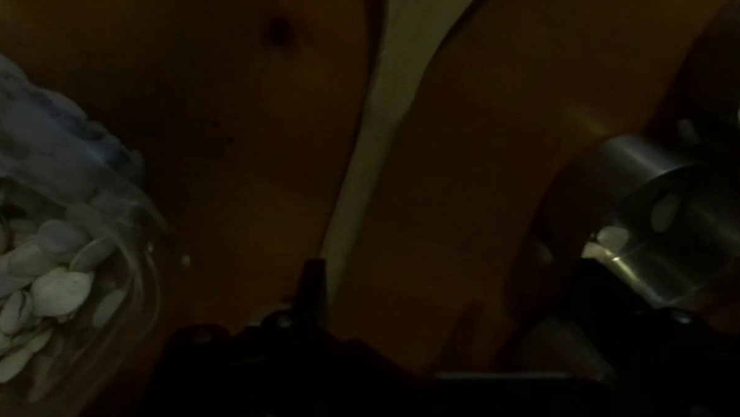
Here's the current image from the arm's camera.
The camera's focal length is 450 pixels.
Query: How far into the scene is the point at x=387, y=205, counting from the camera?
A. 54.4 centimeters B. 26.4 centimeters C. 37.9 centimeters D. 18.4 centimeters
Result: D.
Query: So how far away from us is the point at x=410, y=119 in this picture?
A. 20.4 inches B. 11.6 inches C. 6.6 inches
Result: C.
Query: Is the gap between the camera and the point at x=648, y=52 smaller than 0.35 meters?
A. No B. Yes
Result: B.
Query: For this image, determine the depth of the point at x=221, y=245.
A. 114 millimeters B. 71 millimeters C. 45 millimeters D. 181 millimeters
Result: D.
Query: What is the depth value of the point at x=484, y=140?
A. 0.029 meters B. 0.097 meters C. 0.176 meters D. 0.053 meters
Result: C.
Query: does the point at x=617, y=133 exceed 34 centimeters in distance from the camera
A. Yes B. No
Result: B.
